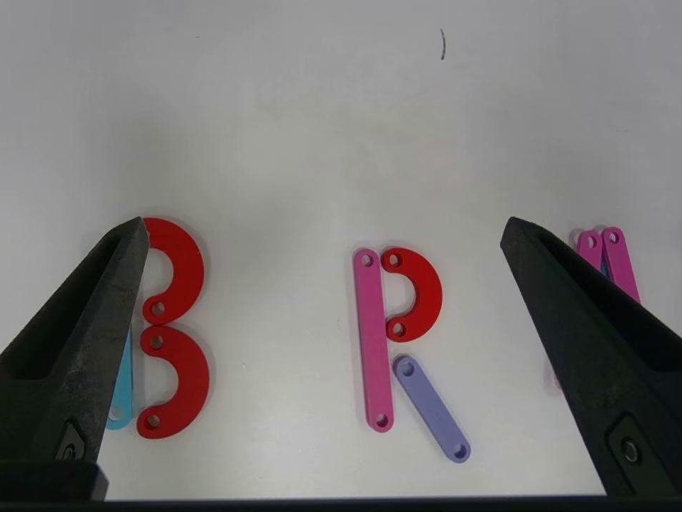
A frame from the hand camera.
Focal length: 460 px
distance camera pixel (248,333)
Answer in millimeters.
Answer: 316 millimeters or so.
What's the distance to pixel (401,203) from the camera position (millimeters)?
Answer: 359 millimeters.
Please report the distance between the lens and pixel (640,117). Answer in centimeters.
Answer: The depth is 43.2 centimeters.
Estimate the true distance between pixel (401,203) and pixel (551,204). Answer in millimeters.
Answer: The distance is about 132 millimeters.
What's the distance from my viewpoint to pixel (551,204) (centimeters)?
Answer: That's 39.6 centimeters.
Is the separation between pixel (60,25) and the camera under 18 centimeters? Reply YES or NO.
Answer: NO
